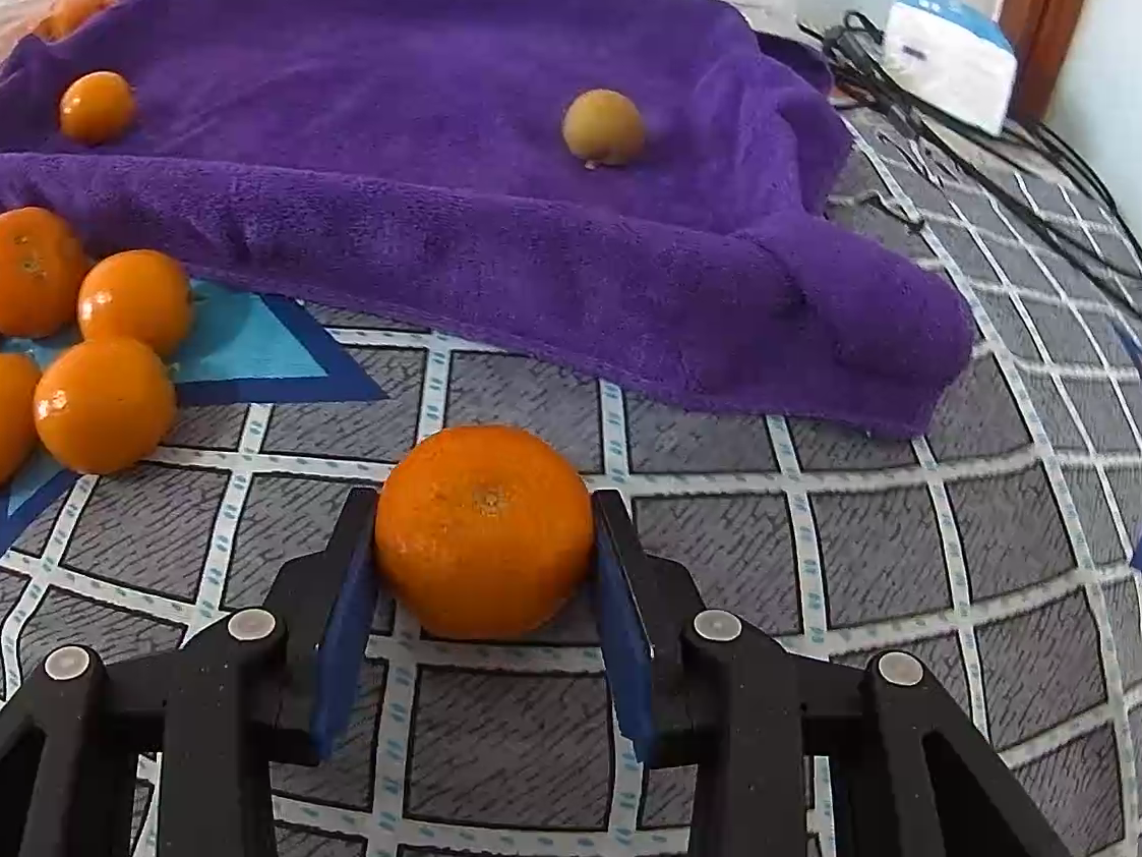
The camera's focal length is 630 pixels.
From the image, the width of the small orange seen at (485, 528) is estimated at 4 cm.
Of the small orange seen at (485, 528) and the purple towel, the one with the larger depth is the purple towel.
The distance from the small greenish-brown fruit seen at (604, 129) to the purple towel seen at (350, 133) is 9 cm.
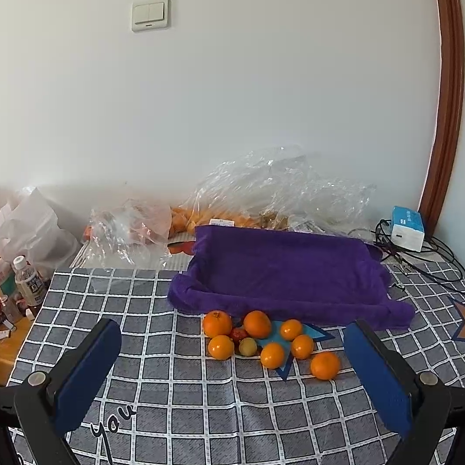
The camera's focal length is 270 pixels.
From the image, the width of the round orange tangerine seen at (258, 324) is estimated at 4 cm.
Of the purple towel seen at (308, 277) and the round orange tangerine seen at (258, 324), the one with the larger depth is the purple towel.
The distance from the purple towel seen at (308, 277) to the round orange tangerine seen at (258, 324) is 17 cm.
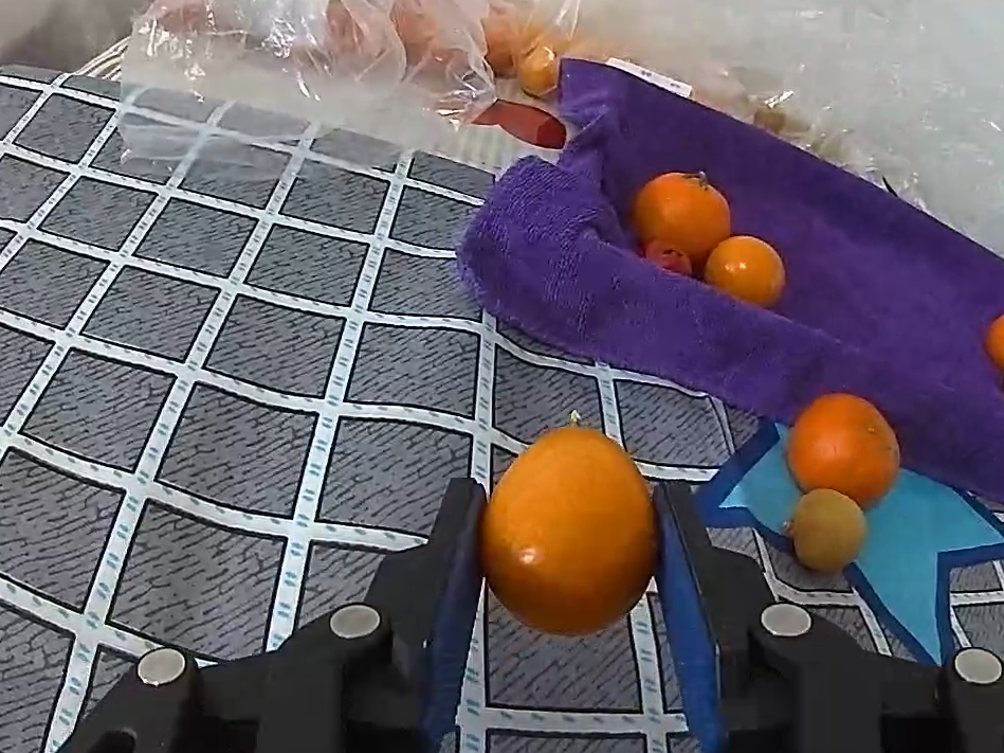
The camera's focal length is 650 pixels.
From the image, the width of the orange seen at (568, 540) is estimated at 3 cm.
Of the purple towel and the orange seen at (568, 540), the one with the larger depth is the purple towel.
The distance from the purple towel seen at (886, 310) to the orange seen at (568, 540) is 29 cm.
